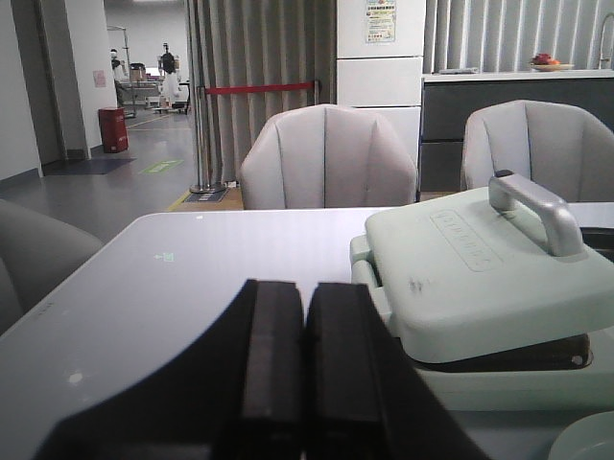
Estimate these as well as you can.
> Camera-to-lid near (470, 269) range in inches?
15.1
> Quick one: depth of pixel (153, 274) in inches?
26.4
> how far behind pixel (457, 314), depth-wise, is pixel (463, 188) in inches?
37.0
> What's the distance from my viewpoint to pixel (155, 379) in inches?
2.9
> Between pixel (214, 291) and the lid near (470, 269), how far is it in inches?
13.7
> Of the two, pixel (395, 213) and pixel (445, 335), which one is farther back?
pixel (395, 213)
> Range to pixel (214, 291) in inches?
24.1
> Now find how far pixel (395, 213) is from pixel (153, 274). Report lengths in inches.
14.1
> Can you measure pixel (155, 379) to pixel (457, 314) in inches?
11.6
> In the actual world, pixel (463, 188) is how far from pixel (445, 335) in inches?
39.8
